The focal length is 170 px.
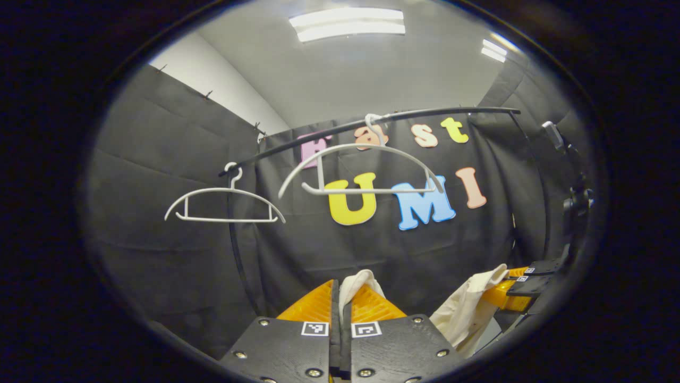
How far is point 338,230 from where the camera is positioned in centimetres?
92.7

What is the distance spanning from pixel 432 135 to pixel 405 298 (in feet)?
3.929

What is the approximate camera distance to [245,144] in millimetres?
1147

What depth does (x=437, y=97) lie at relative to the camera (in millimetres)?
1918

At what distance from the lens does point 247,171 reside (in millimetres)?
1111

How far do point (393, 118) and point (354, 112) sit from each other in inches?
98.33

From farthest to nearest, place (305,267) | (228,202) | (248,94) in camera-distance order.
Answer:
(248,94) → (305,267) → (228,202)

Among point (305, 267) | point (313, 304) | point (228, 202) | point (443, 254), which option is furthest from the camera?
point (305, 267)

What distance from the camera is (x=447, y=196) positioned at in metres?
0.847

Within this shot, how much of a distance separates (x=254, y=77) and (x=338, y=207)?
219.5 centimetres

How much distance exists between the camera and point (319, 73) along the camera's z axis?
164.0cm

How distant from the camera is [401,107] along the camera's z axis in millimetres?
2282

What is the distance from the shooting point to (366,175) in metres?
1.046

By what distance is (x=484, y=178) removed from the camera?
0.780m

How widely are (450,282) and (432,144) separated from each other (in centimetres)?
99.6

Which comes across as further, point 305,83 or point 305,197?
point 305,83

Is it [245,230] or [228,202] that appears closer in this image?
[228,202]

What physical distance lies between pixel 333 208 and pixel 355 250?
307mm

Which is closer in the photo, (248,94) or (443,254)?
(443,254)

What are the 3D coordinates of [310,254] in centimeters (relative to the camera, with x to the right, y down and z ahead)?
(-16.5, 39.4, 90.7)

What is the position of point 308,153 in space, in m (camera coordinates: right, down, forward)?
(-0.221, -0.328, 1.189)

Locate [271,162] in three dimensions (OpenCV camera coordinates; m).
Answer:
(-0.516, -0.266, 1.204)

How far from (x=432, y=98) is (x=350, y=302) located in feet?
9.633
